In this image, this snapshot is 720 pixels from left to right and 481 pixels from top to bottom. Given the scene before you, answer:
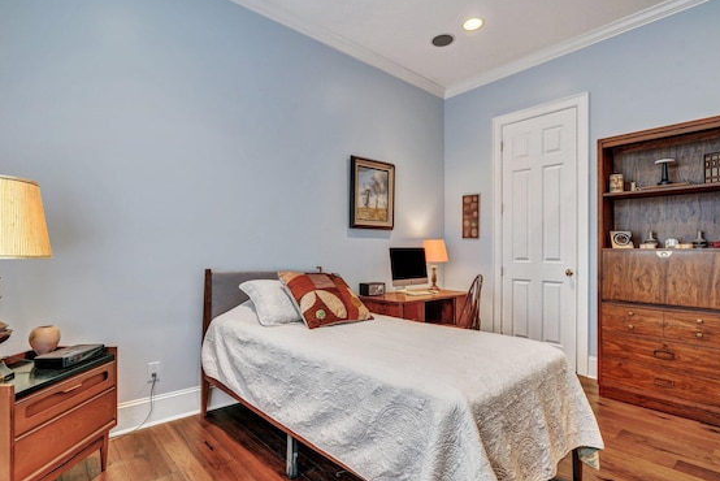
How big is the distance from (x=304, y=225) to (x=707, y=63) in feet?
10.4

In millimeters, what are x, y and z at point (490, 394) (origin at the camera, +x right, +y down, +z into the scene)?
(449, 532, 1307)

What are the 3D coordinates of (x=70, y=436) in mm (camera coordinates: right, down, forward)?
(-1247, 843, 1588)

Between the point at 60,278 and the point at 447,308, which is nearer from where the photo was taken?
the point at 60,278

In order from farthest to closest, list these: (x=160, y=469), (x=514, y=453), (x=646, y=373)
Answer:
(x=646, y=373) > (x=160, y=469) > (x=514, y=453)

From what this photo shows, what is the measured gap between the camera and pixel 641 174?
3.12m

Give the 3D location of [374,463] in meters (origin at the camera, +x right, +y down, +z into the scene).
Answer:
(0.05, 0.82, 1.37)

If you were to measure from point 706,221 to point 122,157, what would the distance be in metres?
3.98

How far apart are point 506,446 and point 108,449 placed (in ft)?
6.63

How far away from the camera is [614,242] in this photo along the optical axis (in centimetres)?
305

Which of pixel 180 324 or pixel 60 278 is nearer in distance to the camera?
pixel 60 278

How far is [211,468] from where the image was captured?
6.12 feet

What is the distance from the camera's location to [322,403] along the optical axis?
5.28 feet

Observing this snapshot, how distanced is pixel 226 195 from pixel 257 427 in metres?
1.55

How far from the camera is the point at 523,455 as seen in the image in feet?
4.53

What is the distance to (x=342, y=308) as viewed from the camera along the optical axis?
95.4 inches

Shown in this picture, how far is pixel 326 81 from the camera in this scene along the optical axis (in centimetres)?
328

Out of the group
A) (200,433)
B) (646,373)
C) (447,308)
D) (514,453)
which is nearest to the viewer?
(514,453)

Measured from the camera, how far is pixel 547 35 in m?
3.31

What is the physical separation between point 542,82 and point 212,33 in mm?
2906

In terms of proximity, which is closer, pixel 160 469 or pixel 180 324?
pixel 160 469

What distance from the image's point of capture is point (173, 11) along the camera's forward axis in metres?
2.46

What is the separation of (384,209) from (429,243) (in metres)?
0.63
